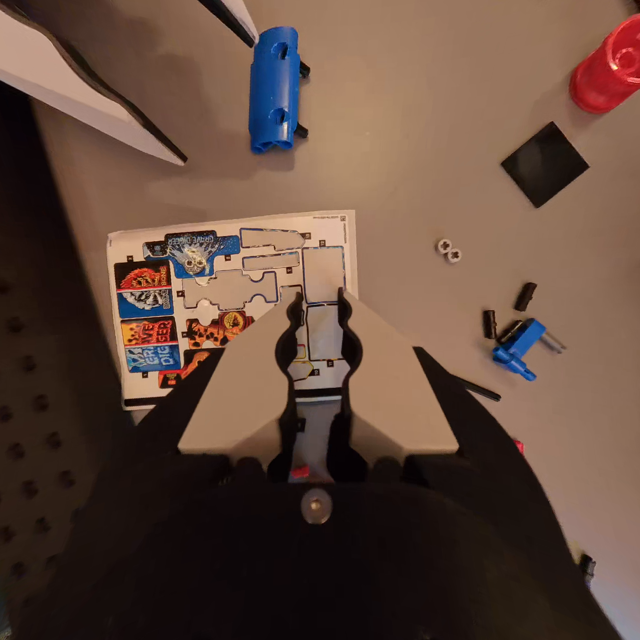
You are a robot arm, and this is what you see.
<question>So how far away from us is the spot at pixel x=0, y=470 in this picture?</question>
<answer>14.7 centimeters.</answer>
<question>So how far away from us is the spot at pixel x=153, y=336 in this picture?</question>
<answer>16.0 centimeters.</answer>
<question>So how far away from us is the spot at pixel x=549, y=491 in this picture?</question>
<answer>15.4 centimeters.</answer>
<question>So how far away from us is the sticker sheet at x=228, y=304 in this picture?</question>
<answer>15.7 centimeters.</answer>
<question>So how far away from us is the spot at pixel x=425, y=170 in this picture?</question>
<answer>15.0 centimeters.</answer>
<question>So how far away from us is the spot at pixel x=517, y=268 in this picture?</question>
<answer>15.0 centimeters.</answer>
